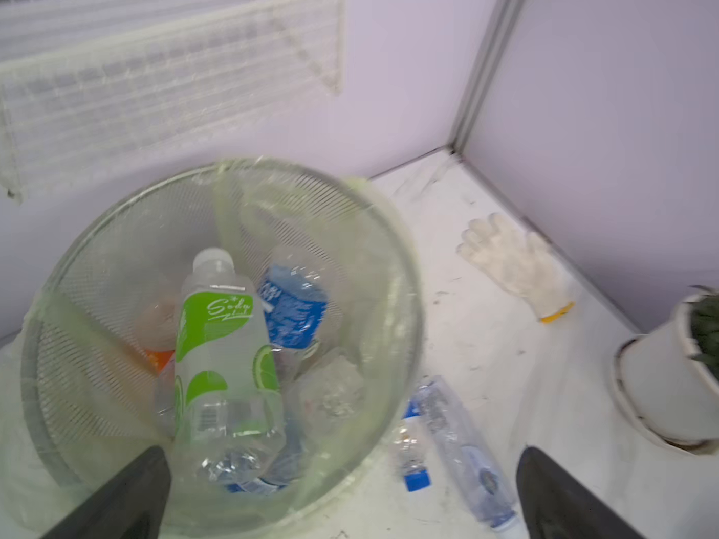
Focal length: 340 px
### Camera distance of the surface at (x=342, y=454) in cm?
About 19.7 cm

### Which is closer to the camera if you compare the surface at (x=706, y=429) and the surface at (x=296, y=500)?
The surface at (x=296, y=500)

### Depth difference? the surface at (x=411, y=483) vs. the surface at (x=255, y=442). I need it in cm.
About 21.4 cm

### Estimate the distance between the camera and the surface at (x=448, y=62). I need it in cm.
About 63.8 cm

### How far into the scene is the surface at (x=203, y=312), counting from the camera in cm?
About 24.5 cm

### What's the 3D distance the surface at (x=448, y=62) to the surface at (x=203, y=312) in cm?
About 61.2 cm

